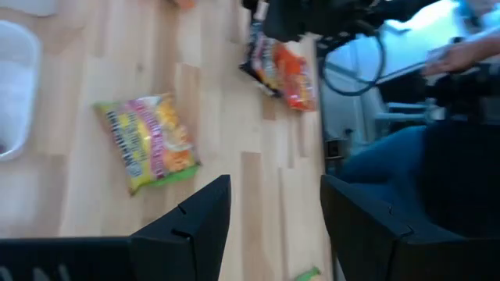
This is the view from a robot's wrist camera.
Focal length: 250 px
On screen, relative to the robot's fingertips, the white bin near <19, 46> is higher.
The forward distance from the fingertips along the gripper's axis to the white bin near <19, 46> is 21.2cm.
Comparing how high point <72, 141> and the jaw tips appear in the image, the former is higher.
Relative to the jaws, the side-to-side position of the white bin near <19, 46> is 27.9cm to the left.
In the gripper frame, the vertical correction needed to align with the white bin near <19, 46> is 6.2cm up.
